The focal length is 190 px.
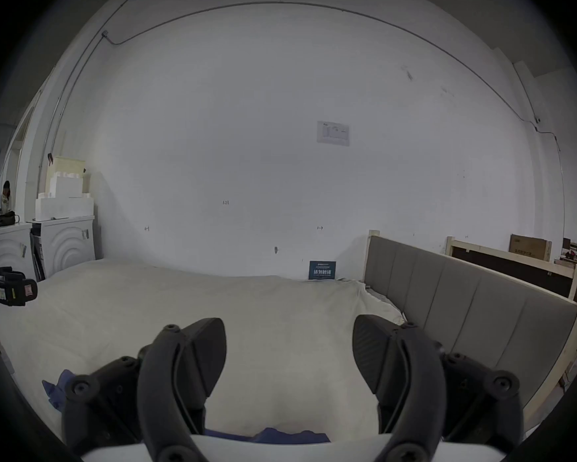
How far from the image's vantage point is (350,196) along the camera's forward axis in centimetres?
116.3

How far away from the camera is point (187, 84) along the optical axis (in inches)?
41.00

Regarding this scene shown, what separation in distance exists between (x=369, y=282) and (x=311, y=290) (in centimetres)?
35.1

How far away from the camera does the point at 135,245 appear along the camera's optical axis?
115.2 cm

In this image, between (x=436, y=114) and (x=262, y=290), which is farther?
(x=436, y=114)

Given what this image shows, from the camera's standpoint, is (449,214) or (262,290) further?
(449,214)

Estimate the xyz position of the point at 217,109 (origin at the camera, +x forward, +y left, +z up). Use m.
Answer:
(1.079, 0.497, 0.847)

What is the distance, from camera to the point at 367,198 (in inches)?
45.90

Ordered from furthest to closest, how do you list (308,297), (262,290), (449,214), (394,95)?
1. (449,214)
2. (394,95)
3. (262,290)
4. (308,297)

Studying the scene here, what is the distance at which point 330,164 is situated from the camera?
114.0 cm

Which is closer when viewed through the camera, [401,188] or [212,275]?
[212,275]

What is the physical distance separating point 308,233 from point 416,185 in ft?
2.929

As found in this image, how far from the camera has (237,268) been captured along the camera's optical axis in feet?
3.891

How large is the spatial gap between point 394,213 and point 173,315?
1399 mm

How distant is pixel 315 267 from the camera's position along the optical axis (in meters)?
1.202

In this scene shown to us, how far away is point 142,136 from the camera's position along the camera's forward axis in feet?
3.518

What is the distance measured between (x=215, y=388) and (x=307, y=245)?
0.958 metres

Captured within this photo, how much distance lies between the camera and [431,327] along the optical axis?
1.471 ft

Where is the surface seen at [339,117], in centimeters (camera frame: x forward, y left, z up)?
(110.5, -34.1, 77.3)

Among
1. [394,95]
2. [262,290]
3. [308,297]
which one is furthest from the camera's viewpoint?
[394,95]

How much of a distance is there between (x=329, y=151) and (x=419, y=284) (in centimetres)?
93.6

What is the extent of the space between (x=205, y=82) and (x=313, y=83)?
2.650 feet

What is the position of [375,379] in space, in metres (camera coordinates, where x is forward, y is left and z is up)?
(0.067, -0.043, -0.073)
